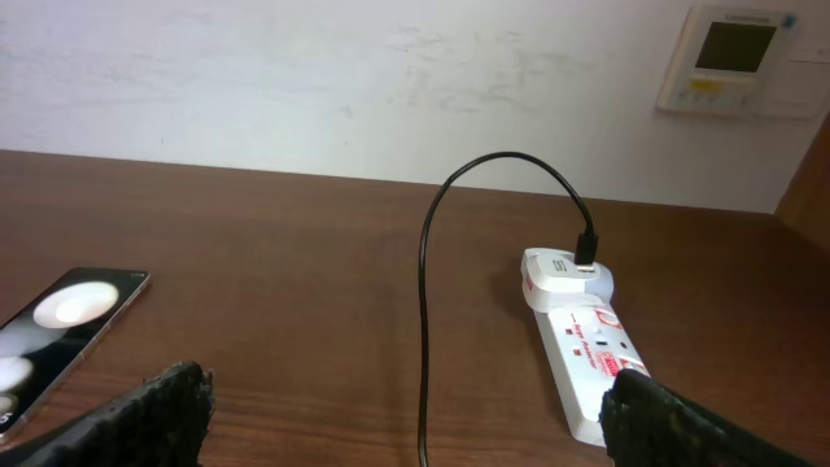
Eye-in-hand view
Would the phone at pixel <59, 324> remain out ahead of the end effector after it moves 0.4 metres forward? No.
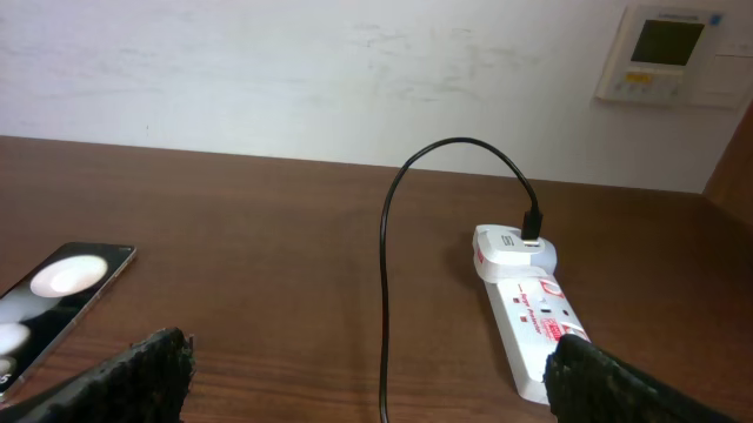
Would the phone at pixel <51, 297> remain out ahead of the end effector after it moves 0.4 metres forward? No.
